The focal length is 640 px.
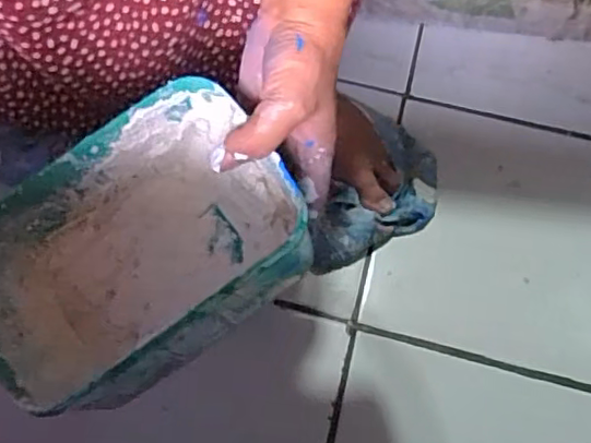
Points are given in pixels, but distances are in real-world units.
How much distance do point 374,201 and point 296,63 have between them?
34.6 cm

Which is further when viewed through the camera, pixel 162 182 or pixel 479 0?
pixel 479 0

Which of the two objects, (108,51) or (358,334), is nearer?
(108,51)

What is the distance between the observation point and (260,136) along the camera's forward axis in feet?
1.17

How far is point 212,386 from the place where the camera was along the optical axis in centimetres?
58.0

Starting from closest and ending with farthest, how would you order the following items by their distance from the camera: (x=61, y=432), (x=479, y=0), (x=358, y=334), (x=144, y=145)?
(x=144, y=145) < (x=61, y=432) < (x=358, y=334) < (x=479, y=0)

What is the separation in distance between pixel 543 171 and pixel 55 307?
0.57 metres

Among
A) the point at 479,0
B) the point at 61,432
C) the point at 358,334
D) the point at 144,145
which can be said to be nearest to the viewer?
the point at 144,145

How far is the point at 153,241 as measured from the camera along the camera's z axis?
45.4 centimetres

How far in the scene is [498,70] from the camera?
0.84 m

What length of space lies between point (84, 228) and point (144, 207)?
0.146ft

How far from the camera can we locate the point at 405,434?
0.57 m

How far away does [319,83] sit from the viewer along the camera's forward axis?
0.36 meters

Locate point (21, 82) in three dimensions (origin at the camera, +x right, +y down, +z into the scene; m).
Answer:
(-0.255, -0.129, 0.587)

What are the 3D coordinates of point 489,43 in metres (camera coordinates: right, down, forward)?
(0.253, -0.233, 0.853)

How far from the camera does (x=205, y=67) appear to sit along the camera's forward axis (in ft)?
1.99

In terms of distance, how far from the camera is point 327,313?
0.63 metres

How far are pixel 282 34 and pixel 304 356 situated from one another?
13.12 inches

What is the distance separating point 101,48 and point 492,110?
488 mm

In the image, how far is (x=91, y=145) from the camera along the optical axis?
0.40 metres

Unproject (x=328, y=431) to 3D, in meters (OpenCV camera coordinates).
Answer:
(0.029, 0.186, 0.572)

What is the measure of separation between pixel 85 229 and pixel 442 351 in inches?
13.66

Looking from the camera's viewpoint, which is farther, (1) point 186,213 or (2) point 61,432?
(2) point 61,432
